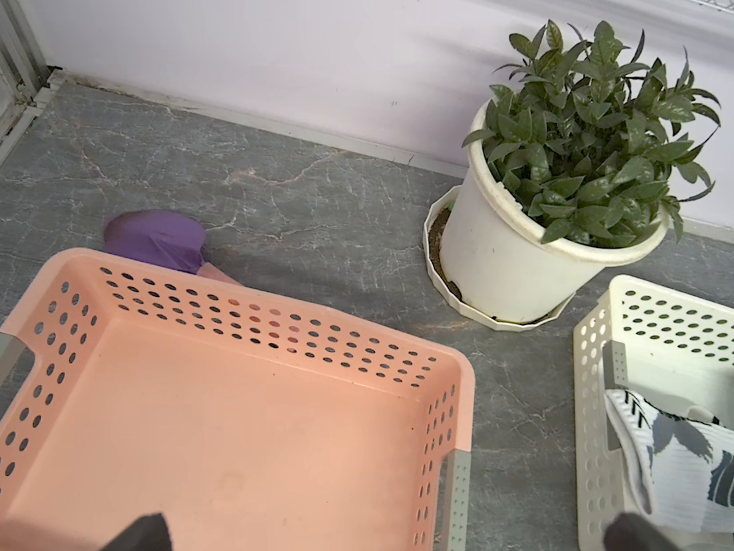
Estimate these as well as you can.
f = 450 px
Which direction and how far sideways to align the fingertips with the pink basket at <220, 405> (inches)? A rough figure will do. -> left: 5 in
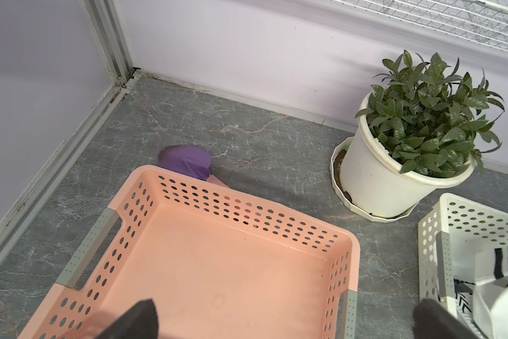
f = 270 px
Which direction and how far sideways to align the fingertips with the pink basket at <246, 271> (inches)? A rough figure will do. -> left: 2 in
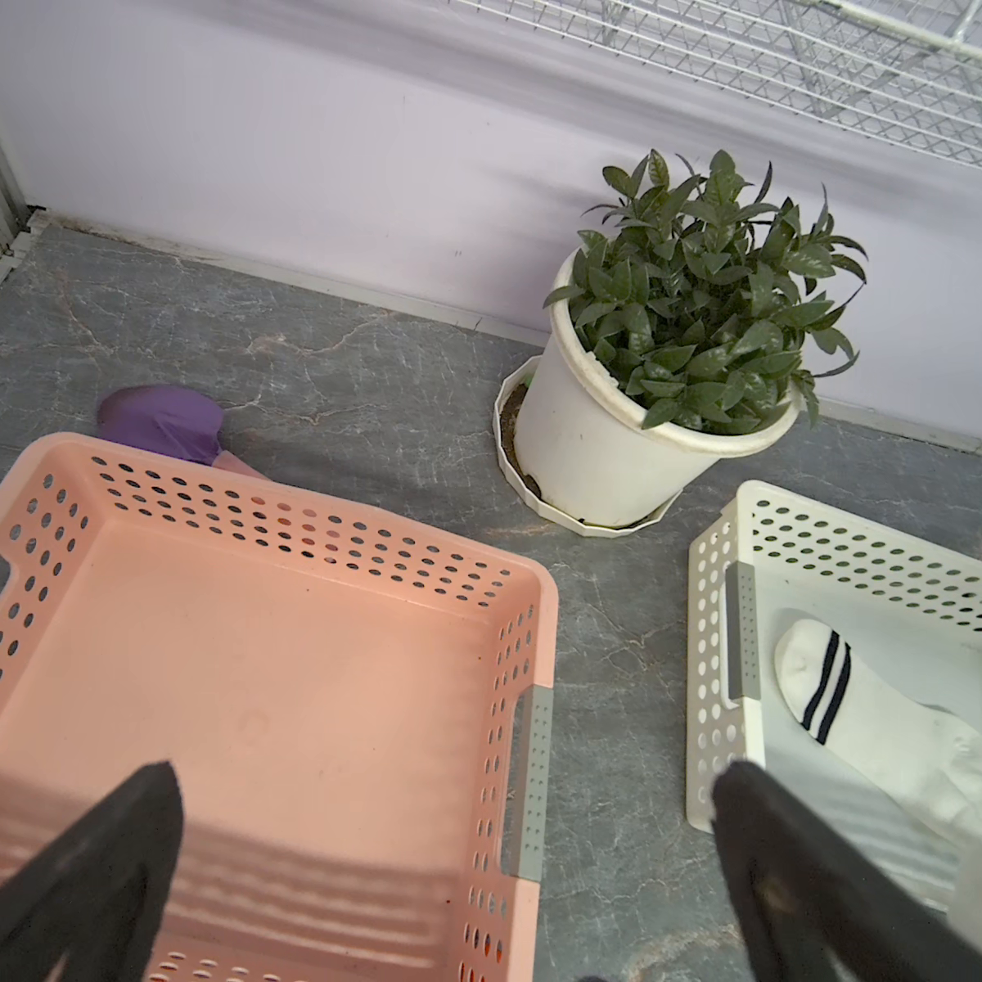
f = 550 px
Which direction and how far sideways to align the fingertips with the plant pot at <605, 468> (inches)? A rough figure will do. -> right: 4 in
